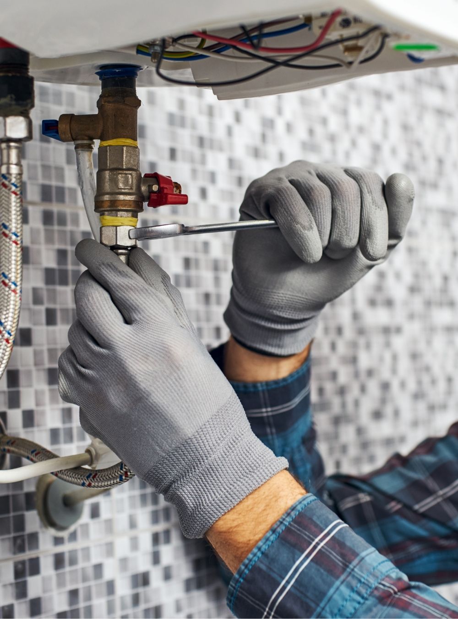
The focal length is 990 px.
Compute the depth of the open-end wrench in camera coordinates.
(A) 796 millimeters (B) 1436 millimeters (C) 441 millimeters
A
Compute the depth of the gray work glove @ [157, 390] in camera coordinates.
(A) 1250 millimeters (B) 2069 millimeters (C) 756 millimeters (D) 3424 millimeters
C
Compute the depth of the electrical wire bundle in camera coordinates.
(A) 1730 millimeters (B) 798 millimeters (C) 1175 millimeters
B
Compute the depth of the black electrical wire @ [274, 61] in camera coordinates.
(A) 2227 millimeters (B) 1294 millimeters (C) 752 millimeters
C
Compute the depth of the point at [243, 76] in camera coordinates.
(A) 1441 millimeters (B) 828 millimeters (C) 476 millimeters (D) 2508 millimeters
B
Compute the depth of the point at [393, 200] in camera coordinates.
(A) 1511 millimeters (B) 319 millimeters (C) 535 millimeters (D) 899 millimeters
D
